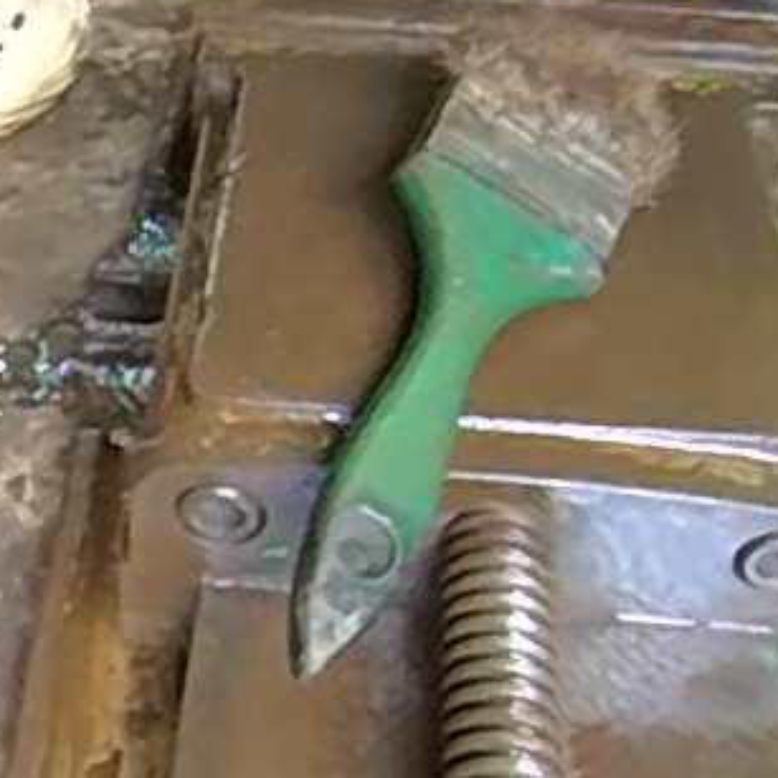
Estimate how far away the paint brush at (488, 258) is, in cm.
38.6
